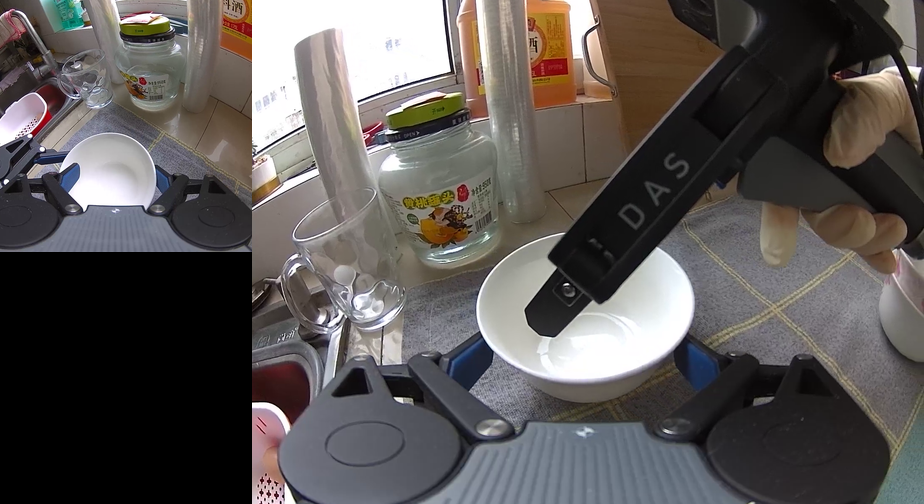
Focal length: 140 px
Distance of the jar located at (151,75) from camera < 40 centimetres? Write 1 for yes and 0 for no.
1
What's the 3D distance the sink located at (23,90) to the grey checked mat located at (188,155) in centimeters?
The real-world distance between the sink located at (23,90) and the grey checked mat located at (188,155) is approximately 82.3 centimetres.
Which one is farther, camera-wise: the sink located at (23,90) or pixel (6,167)?
Of the sink located at (23,90) and pixel (6,167), the camera is farther from the sink located at (23,90).
Give me the depth of the grey checked mat located at (188,155). In centimeters, please.
In this image, the depth of the grey checked mat located at (188,155) is roughly 19.2 centimetres.
How much is the distance from the jar located at (151,75) to pixel (236,167) in centimeters?
Between the jar located at (151,75) and pixel (236,167), the distance is 18.9 centimetres.
What distance separates pixel (47,35) from the camera in centimeters?
Looking through the camera, pixel (47,35) is about 49.6 centimetres away.
